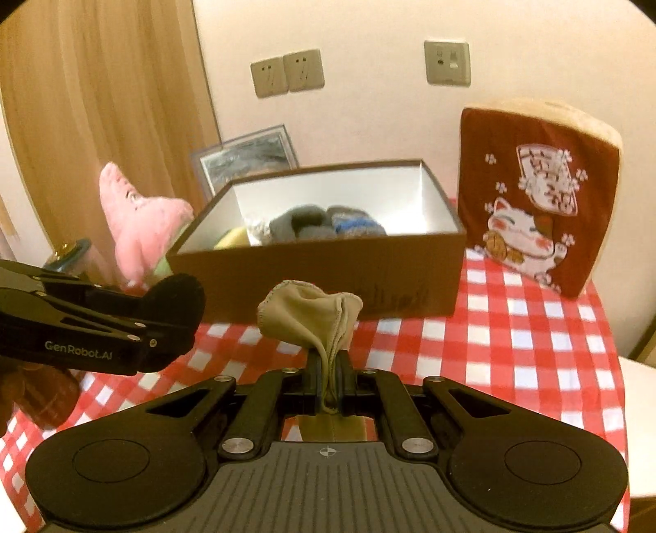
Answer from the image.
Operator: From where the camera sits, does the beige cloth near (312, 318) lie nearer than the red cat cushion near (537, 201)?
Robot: yes
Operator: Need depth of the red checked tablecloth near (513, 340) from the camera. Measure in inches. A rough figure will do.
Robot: 12 in
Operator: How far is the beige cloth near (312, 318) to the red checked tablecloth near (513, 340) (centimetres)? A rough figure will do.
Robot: 28 cm
